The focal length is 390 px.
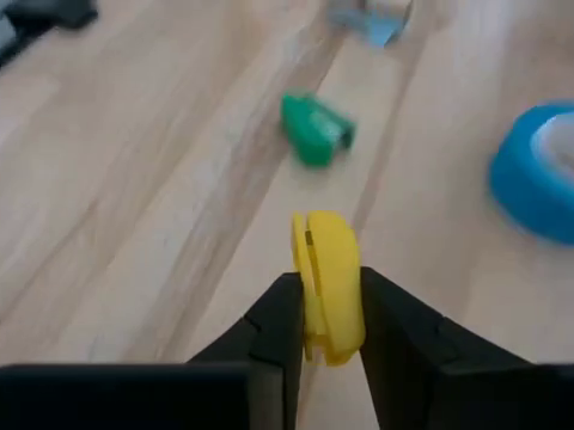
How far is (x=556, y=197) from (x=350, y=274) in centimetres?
10.5

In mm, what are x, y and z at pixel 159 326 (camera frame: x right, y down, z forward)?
(-48, 42, 146)

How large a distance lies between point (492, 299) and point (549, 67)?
159 millimetres

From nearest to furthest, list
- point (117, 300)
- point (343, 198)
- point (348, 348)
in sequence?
point (348, 348), point (117, 300), point (343, 198)

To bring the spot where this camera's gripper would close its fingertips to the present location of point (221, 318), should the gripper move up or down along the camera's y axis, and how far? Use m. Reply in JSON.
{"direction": "down", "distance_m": 0.020}

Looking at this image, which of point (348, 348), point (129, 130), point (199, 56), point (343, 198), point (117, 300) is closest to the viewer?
point (348, 348)

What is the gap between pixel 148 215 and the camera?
173 mm

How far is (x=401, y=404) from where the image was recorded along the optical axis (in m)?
0.070

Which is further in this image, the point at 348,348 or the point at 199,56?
the point at 199,56

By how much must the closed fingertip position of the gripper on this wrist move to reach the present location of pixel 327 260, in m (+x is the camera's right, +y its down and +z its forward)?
(-0.001, -0.007, -0.007)

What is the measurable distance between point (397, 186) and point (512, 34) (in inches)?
5.92

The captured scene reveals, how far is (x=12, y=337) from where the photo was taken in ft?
0.476

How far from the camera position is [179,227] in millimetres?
170

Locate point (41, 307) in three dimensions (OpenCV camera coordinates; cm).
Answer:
(-9.7, 3.7, 15.2)

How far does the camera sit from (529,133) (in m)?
0.160

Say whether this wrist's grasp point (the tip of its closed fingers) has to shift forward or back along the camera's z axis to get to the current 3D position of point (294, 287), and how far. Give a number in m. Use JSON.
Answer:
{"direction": "back", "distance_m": 0.020}

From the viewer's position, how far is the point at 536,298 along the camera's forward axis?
14.8cm

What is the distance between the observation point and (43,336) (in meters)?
0.145

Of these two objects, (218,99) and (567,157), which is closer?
(567,157)

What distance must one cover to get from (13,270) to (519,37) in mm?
304

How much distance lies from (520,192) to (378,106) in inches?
3.31

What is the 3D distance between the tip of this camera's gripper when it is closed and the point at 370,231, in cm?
6.3

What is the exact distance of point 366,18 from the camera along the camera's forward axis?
0.240 meters

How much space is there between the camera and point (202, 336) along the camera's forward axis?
0.143 meters

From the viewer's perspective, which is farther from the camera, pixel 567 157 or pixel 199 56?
pixel 199 56

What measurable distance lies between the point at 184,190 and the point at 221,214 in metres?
0.023

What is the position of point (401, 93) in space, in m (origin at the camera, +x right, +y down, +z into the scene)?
(0.063, -0.067, 0.213)
